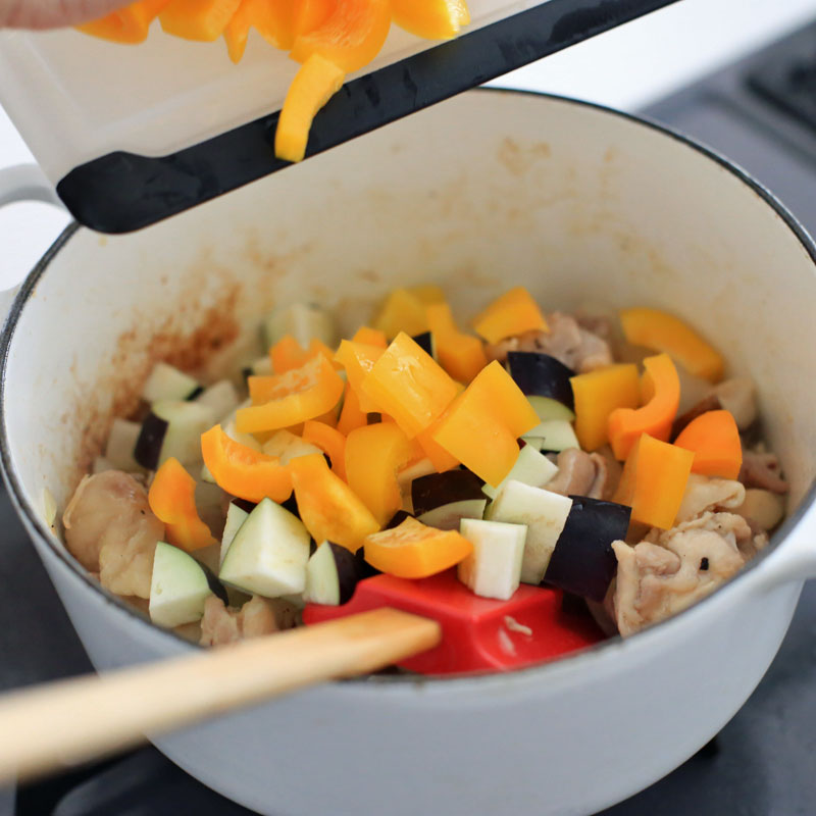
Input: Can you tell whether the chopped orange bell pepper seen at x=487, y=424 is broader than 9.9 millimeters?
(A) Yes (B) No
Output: A
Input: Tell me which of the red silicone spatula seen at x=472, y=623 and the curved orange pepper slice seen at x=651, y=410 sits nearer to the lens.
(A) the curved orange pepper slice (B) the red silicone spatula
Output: B
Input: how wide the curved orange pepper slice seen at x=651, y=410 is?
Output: 16 millimeters.
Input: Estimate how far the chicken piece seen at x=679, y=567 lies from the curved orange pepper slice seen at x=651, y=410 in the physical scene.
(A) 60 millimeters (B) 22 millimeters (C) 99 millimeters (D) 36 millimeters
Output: A
